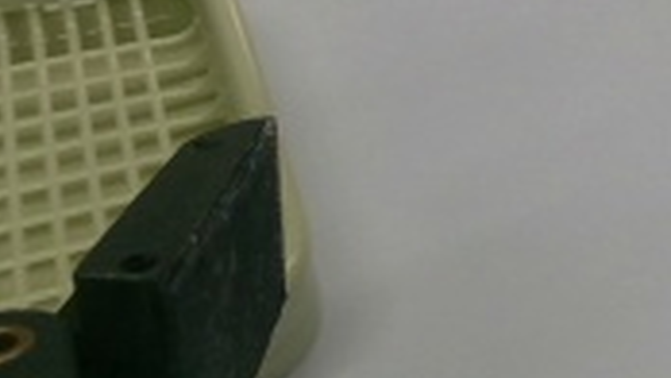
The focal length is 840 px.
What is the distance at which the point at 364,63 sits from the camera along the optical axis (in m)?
0.24

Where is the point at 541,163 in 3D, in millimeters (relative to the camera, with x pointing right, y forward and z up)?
(57, 223, 7)

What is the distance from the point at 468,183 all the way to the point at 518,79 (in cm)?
4.2

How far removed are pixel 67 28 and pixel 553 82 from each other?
136 millimetres

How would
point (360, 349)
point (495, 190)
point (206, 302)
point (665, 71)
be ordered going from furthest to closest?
point (665, 71), point (495, 190), point (360, 349), point (206, 302)

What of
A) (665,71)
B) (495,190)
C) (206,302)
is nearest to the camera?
(206,302)

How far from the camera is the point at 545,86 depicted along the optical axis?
0.785 feet

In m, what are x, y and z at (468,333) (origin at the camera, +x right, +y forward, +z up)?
(0.032, 0.195, -0.034)

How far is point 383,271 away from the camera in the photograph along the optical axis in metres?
0.20

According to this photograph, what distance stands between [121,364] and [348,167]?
154 millimetres

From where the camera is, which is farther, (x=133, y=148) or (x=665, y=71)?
(x=665, y=71)

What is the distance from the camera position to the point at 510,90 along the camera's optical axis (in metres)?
0.24

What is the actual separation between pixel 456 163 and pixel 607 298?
0.174ft

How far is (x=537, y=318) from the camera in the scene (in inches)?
7.76

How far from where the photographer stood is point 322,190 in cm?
21.9

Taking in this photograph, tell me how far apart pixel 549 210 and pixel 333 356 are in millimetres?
68

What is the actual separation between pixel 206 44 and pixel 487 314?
99mm

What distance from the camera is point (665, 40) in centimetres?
24.9

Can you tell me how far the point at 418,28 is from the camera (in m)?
0.25

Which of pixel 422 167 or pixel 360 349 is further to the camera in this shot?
pixel 422 167

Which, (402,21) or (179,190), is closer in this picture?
(179,190)

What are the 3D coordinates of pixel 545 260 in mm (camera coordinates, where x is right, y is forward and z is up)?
(53, 206, -18)

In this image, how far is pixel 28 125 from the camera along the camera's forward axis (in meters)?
0.21
